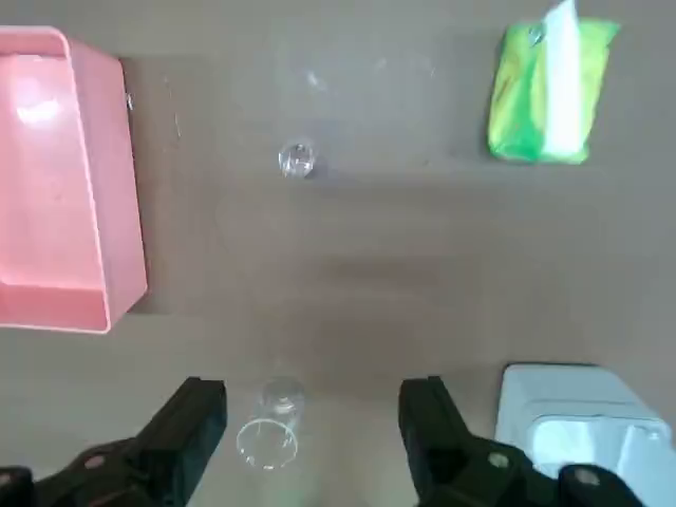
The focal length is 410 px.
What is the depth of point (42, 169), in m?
0.525
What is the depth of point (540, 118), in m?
0.403
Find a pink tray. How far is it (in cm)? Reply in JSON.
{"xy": [71, 247], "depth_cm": 55.5}
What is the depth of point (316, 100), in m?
0.476
